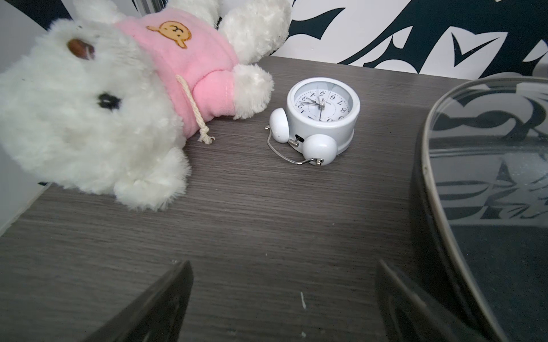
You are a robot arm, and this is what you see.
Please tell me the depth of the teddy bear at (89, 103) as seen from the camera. approx. 12.8 cm
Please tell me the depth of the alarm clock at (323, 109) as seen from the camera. approx. 21.1 cm
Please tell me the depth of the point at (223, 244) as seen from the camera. approx. 15.9 cm
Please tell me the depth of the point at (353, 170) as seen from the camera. approx. 21.7 cm
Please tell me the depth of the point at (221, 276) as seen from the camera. approx. 14.5 cm
